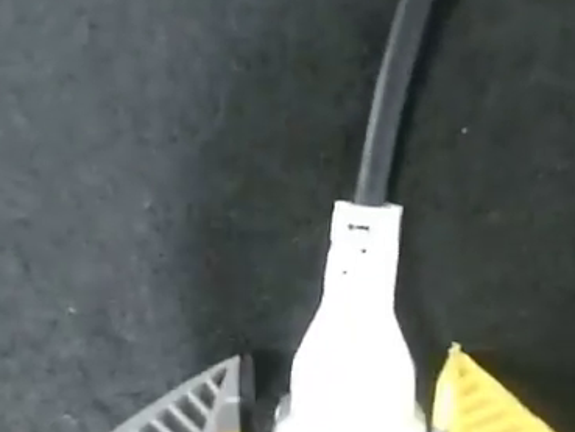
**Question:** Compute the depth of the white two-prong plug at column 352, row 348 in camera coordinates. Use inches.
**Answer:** Around 4.2 inches.

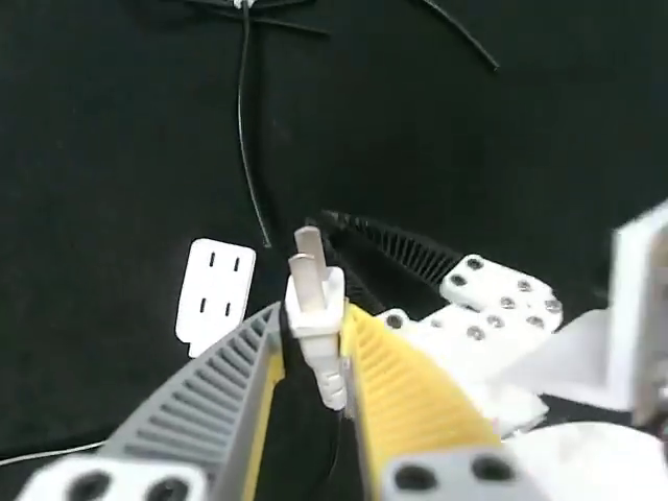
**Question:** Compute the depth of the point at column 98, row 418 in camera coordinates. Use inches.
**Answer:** Around 8.9 inches.

